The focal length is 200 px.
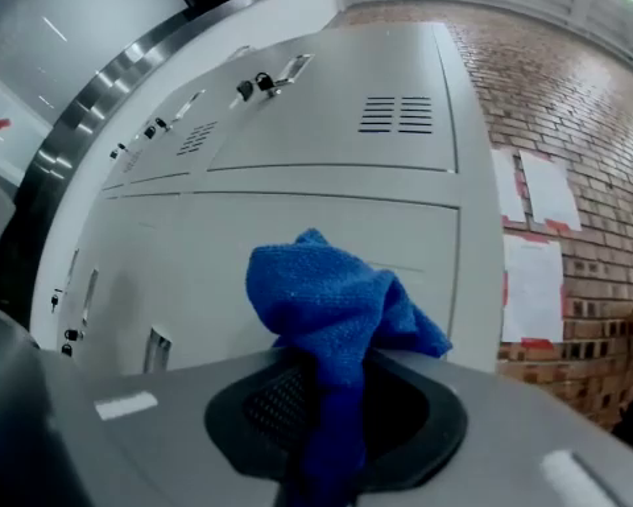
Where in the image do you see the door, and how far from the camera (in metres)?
[303, 209], 0.147 metres

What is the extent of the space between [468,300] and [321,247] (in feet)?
0.286

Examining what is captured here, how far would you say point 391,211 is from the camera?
0.404 feet

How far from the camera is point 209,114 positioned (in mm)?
287

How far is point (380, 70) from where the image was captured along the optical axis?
0.599 ft

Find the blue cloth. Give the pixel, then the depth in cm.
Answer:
(330, 328), 7.7 cm

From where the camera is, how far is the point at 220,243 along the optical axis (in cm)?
16.6

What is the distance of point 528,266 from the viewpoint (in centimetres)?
37.8

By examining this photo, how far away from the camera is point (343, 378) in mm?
76

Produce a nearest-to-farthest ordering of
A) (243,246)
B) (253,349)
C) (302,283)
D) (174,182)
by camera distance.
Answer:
(302,283)
(253,349)
(243,246)
(174,182)

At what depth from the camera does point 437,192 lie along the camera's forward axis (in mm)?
116

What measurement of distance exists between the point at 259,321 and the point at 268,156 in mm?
150

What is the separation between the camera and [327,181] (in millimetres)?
149

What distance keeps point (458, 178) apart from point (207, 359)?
0.226 metres

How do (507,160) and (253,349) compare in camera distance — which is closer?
(253,349)

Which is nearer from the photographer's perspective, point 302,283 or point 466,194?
point 302,283

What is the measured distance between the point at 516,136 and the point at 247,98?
0.942m

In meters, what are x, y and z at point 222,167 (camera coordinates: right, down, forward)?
(-0.108, -0.096, 0.207)

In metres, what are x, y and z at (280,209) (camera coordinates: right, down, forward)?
(-0.029, -0.035, 0.155)
